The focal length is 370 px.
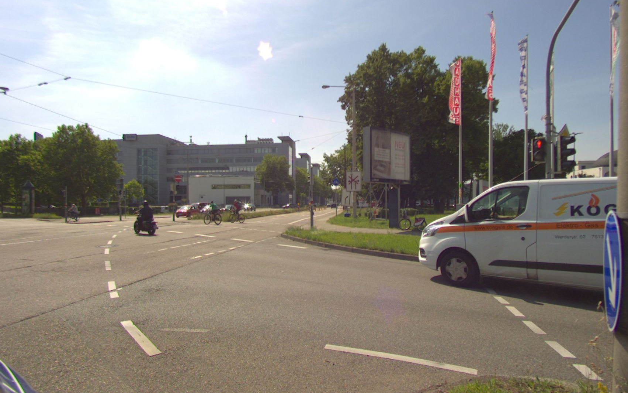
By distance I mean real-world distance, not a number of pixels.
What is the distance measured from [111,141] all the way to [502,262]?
244ft

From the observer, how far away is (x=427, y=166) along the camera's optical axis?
46.0 metres

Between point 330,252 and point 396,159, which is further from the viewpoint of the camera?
point 396,159

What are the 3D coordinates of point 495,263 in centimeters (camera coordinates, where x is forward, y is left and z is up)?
(644, -316, -114)

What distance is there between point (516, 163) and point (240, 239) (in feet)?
116

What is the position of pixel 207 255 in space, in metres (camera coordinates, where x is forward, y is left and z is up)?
(10.58, 3.07, -1.65)

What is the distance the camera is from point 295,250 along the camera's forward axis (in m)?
12.1

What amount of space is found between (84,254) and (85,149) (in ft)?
205

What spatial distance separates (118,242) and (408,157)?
1546 centimetres

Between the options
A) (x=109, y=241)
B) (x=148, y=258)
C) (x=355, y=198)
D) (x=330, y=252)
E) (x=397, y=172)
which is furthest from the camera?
(x=355, y=198)

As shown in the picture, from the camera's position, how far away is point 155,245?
42.6 ft

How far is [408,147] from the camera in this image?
2154cm

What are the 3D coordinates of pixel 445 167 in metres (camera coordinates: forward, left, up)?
(44.97, -15.99, 3.38)

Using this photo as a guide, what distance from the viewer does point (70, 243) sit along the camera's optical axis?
13703 millimetres

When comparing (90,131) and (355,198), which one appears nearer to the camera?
(355,198)

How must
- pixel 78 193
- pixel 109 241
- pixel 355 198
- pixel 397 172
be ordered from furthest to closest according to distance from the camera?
pixel 78 193, pixel 355 198, pixel 397 172, pixel 109 241

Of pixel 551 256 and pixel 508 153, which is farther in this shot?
pixel 508 153

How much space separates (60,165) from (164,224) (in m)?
57.5

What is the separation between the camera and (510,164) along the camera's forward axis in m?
40.6

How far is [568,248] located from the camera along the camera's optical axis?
5.76 meters

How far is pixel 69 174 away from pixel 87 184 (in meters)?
3.40

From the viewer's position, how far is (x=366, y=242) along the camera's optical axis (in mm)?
11773

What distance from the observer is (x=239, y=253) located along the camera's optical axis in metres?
11.1
